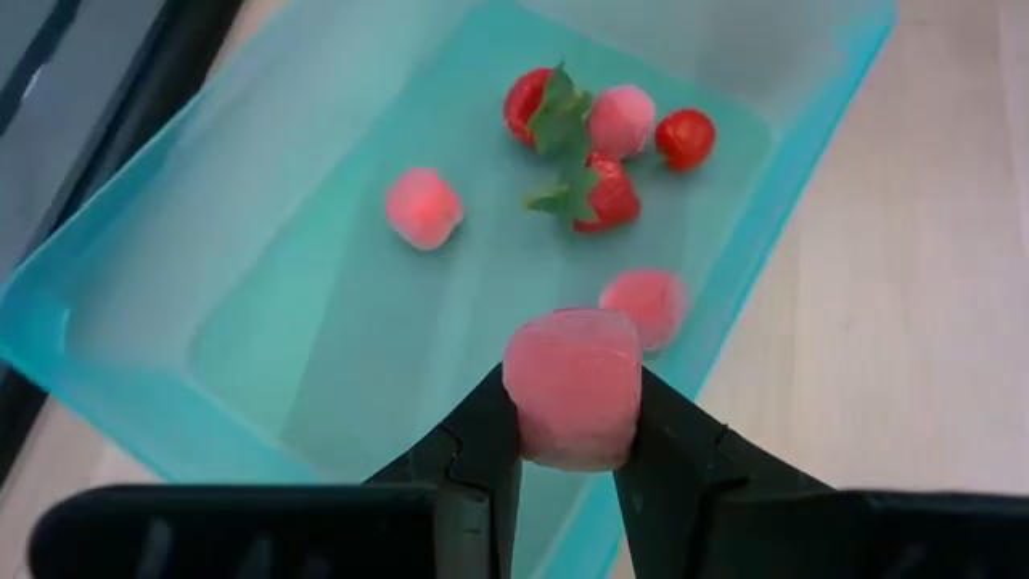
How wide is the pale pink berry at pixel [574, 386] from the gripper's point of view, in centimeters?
2.2 cm.
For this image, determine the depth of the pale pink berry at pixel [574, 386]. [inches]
3.4 in.
